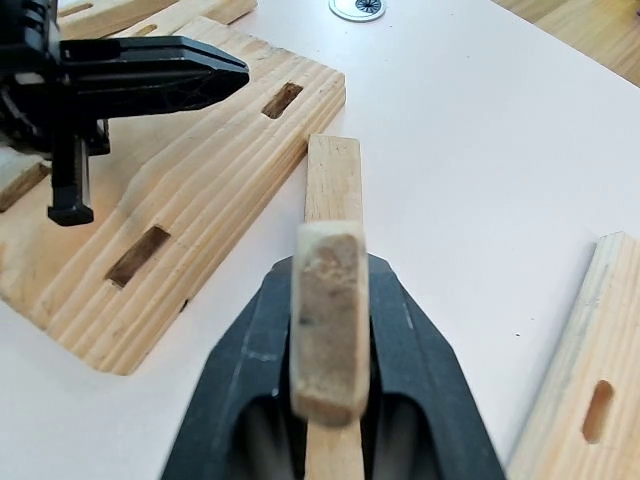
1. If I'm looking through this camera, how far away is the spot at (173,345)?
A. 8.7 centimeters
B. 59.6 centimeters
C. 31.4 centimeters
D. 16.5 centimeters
D
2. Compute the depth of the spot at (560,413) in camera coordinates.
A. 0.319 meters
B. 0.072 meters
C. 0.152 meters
C
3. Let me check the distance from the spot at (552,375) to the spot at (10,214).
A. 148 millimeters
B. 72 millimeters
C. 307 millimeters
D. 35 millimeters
C
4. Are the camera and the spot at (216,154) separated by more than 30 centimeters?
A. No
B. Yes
A
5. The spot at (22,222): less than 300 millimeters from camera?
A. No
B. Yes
B
